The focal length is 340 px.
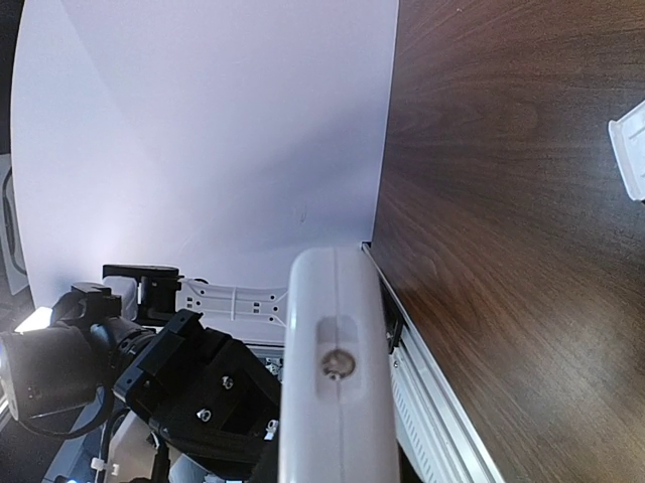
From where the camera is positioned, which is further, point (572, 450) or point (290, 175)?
point (290, 175)

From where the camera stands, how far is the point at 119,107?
2.025 ft

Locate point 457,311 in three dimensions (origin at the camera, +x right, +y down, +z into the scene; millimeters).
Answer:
(135, 75, 334)

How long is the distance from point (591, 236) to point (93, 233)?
900mm

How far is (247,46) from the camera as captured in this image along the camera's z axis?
24.02 inches

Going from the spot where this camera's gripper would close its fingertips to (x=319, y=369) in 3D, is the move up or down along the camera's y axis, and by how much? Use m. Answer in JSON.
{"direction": "up", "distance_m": 0.031}

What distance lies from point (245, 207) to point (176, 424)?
24.00 inches

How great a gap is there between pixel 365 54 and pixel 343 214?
1.136 ft

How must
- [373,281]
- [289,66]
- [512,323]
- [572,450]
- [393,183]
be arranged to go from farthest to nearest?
[289,66] → [393,183] → [512,323] → [572,450] → [373,281]

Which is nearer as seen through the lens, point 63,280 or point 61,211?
point 61,211

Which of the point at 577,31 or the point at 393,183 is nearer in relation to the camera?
the point at 577,31

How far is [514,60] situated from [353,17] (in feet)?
1.616

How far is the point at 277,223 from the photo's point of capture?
0.731 meters

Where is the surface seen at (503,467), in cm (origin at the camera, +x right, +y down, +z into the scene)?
(14.3, 18.6, 20.9)

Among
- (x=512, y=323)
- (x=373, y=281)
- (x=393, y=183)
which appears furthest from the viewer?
(x=393, y=183)

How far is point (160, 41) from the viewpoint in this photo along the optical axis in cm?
58.4

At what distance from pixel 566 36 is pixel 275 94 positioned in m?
0.569

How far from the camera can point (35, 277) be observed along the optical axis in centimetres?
71.0

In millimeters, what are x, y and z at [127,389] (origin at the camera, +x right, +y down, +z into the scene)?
(-94, 71, 131)

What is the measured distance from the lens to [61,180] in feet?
2.122

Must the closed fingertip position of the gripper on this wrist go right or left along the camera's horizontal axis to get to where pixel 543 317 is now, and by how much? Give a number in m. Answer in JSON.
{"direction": "right", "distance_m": 0.151}

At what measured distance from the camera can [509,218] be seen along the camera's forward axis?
10.03 inches

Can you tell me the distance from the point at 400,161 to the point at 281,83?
0.298 meters

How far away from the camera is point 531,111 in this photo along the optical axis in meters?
0.221

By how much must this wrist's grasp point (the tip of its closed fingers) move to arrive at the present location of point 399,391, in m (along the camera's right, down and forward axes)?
(0.103, 0.167, 0.364)

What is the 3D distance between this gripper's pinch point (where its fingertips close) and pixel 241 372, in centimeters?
8.4

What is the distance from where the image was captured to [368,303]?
0.225ft
